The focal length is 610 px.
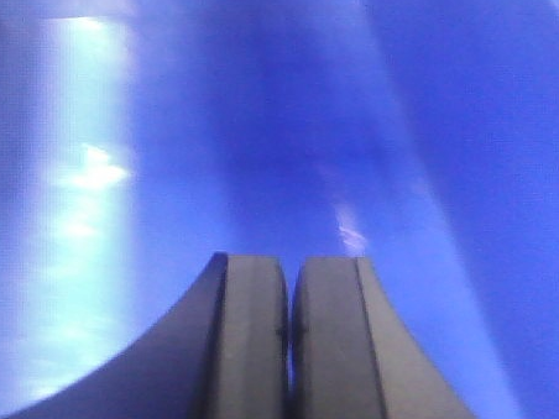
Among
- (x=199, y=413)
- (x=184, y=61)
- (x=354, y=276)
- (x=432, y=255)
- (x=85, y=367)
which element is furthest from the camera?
(x=184, y=61)

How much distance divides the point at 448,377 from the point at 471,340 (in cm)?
2.5

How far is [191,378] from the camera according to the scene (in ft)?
0.257

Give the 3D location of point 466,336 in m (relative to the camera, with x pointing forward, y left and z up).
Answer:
(0.341, -0.101, -0.068)

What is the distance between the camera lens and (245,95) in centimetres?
43.0

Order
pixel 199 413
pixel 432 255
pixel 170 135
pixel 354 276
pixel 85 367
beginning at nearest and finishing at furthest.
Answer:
pixel 199 413
pixel 354 276
pixel 85 367
pixel 432 255
pixel 170 135

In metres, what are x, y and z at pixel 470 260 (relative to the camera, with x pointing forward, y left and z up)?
(0.353, -0.108, -0.028)

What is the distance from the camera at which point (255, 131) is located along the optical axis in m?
0.413

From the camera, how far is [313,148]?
1.335 feet

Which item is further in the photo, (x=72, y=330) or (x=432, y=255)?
(x=432, y=255)

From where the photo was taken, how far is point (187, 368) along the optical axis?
81 mm

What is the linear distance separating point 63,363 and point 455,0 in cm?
28.5

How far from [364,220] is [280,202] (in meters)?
0.053

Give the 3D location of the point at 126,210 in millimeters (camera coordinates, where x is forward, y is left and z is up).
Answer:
(375, 93, -1)

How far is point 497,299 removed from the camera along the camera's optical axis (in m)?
0.328

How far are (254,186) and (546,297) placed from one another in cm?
18.0

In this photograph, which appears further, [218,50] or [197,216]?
[218,50]

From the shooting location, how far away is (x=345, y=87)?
43.7 cm

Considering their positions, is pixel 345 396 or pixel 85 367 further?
pixel 85 367

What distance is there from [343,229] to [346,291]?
0.273 metres

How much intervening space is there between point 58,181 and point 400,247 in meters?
0.215

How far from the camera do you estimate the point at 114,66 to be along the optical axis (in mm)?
438

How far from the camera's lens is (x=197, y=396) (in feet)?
0.249
